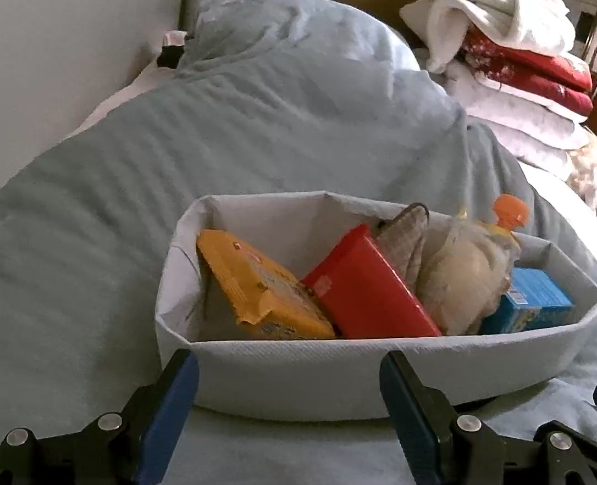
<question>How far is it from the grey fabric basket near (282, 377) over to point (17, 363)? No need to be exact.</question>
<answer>5 inches</answer>
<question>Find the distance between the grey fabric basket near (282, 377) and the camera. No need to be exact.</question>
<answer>5 inches</answer>
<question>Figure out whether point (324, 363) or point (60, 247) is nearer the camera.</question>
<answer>point (324, 363)</answer>
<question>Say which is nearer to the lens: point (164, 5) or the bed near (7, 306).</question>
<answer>the bed near (7, 306)</answer>
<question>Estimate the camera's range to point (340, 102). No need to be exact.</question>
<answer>15 inches</answer>
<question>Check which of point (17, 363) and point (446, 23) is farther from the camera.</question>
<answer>point (446, 23)</answer>
